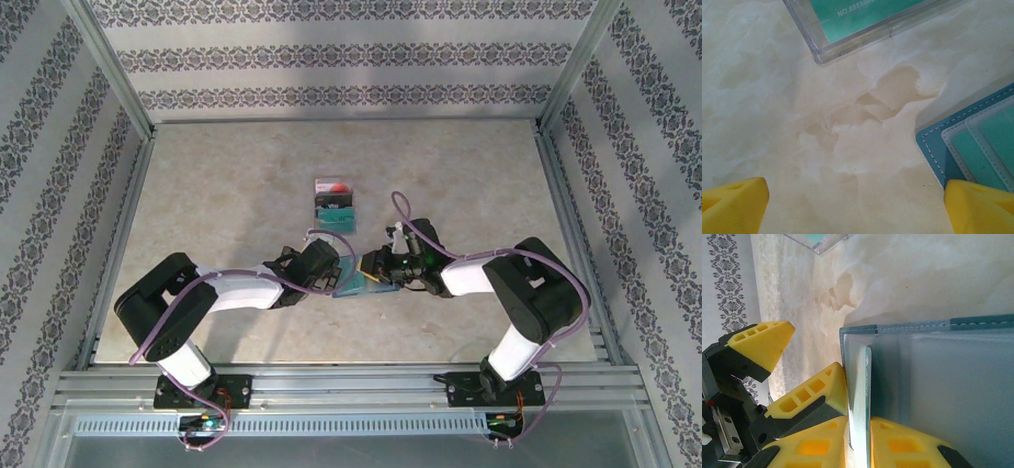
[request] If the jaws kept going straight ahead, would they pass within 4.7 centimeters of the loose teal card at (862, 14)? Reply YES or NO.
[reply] NO
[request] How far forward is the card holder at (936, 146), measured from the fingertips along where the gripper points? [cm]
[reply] 1.2
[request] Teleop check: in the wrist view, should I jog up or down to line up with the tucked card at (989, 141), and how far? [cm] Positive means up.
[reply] 2.2
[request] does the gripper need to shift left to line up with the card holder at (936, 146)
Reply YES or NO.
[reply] NO
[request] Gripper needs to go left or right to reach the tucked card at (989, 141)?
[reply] right
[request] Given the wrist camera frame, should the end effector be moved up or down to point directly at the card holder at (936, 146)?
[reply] up
